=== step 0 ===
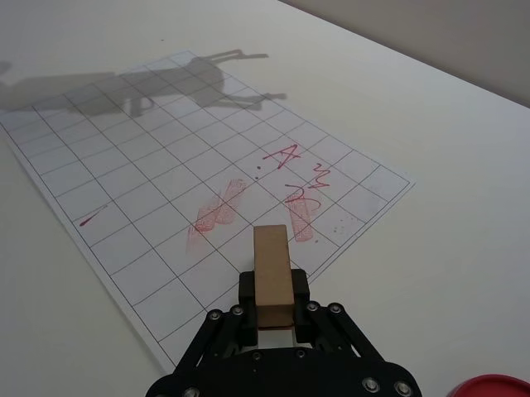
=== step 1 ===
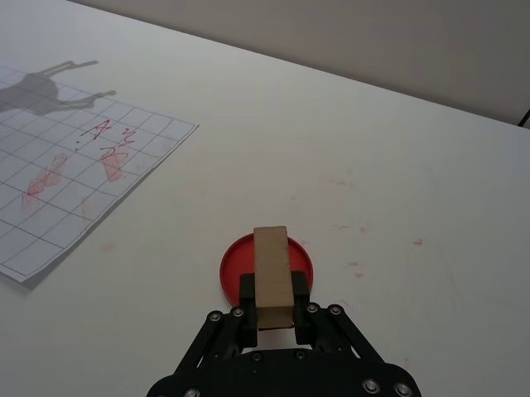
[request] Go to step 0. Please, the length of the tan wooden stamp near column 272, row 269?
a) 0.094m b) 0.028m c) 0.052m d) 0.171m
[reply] c)
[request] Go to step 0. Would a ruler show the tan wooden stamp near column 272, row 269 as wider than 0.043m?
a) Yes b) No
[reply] b)
